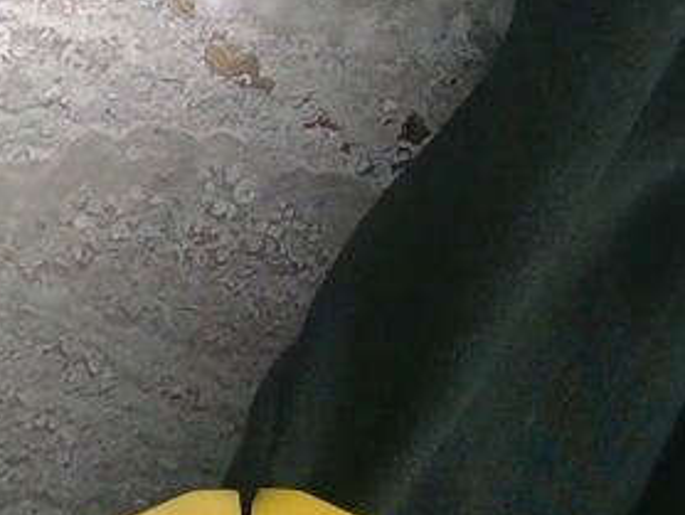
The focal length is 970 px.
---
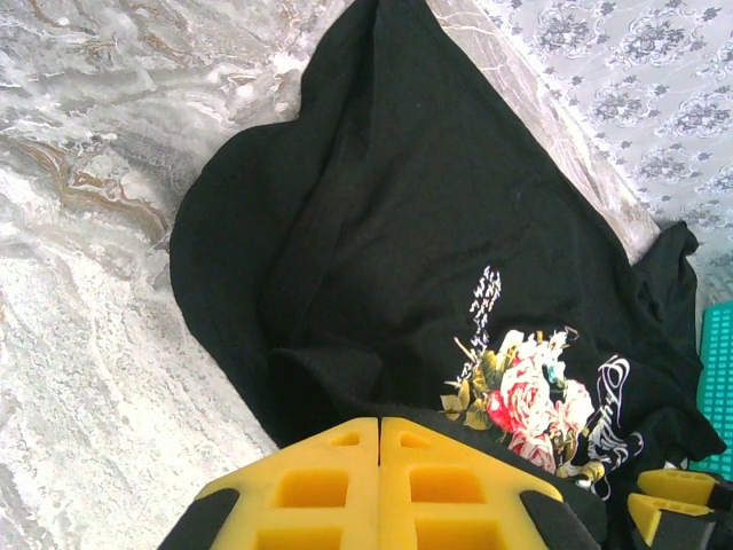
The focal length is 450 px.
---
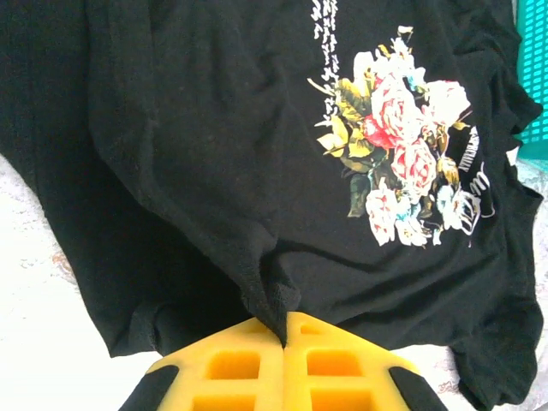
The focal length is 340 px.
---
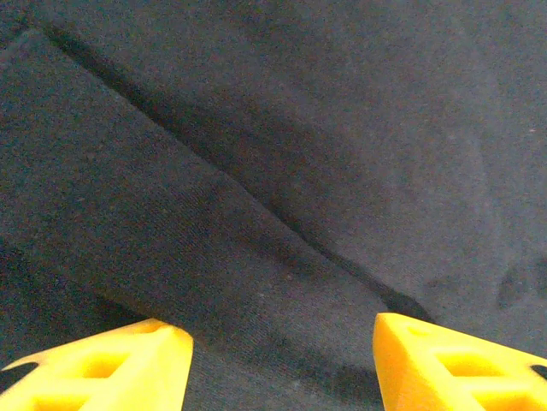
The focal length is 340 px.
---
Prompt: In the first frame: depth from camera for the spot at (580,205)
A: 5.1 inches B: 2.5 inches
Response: A

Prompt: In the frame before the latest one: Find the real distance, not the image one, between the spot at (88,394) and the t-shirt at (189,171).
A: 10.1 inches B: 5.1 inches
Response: B

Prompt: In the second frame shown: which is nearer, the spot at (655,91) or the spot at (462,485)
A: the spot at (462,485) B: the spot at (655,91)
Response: A

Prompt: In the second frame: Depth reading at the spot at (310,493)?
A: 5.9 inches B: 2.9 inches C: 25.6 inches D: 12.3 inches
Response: B

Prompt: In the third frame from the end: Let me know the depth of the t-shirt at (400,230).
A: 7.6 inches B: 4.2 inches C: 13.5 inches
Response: C

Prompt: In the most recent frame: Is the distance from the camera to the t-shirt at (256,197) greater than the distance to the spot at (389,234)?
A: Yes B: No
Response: B

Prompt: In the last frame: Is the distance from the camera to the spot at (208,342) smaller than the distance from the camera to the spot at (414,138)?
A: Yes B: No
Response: A

